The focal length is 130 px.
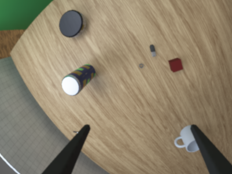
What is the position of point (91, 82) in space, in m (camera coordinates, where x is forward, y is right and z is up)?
(0.438, -0.085, 0.015)

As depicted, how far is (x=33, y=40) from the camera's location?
0.414 meters

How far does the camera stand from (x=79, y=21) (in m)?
0.337

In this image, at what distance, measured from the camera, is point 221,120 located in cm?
43.0

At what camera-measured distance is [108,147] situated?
545 mm

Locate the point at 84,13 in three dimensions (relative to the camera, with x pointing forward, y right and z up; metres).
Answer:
(0.358, -0.110, 0.225)

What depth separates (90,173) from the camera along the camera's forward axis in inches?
23.22

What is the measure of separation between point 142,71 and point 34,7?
618mm

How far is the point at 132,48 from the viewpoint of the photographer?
0.378m

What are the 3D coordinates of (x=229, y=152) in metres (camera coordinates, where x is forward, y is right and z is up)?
(0.507, 0.667, -0.438)

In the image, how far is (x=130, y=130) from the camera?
1.619 feet

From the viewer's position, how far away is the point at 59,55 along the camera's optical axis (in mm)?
420

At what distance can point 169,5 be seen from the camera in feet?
1.019

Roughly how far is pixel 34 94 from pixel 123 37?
0.444 meters

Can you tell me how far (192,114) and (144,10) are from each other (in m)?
0.415
